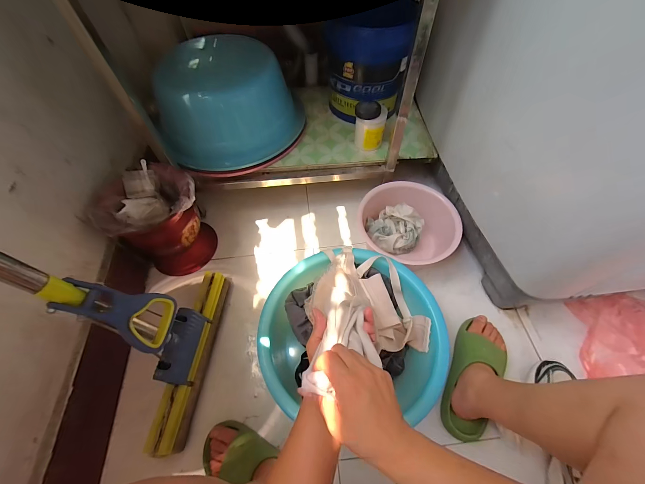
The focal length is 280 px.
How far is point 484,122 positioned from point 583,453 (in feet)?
1.84

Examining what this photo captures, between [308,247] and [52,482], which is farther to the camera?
[308,247]

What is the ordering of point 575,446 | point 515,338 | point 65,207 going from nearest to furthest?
1. point 575,446
2. point 65,207
3. point 515,338

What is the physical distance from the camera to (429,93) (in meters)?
0.81

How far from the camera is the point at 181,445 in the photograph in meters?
0.57

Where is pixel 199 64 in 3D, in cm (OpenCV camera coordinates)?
(-32.3, -46.4, 72.5)

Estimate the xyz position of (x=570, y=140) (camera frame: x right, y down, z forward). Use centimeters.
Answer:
(40.1, -16.5, 44.8)

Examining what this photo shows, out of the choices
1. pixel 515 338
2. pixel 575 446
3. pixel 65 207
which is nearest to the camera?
pixel 575 446

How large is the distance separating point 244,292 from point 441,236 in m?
0.56

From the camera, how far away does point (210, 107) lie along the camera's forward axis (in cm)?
71.7

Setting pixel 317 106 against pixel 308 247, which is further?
pixel 317 106

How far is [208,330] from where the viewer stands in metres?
0.66

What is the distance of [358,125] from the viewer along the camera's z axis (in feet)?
2.60

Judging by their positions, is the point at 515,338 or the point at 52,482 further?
the point at 515,338

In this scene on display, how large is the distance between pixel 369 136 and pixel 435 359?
583 mm

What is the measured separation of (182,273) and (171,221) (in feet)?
0.64

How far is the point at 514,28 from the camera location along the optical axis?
479 millimetres

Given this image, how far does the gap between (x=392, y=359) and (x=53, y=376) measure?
658 millimetres

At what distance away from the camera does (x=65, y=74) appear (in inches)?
25.03

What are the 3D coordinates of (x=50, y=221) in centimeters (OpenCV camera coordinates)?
(-54.6, -4.2, 55.5)

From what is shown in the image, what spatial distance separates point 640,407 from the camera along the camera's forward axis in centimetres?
26.5

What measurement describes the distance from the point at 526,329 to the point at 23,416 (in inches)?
40.79

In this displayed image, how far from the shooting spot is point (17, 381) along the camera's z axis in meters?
0.46
